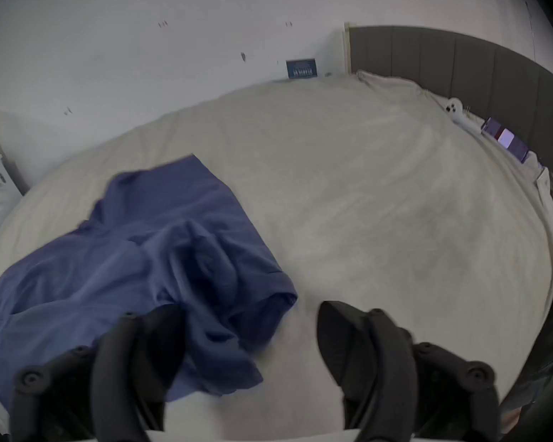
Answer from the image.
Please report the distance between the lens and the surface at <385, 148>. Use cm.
29.7

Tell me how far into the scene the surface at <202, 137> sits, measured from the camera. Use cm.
40.6

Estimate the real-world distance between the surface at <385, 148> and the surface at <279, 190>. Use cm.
20.5

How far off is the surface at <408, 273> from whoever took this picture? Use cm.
15.5

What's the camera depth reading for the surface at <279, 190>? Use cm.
24.6

